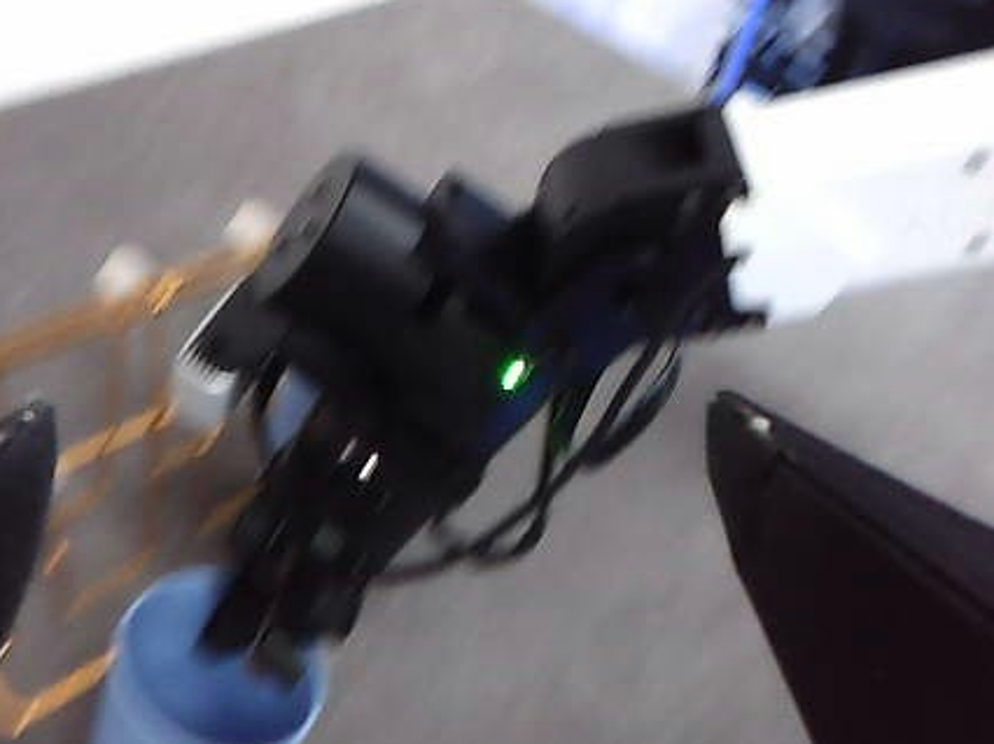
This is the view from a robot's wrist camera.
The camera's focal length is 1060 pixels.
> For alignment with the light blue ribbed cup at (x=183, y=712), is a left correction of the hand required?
Yes.
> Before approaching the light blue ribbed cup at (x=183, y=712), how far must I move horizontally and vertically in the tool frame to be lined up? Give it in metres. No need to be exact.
Left 0.09 metres / down 0.29 metres.
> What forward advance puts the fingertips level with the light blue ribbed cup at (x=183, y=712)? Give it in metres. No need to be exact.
0.25 metres.
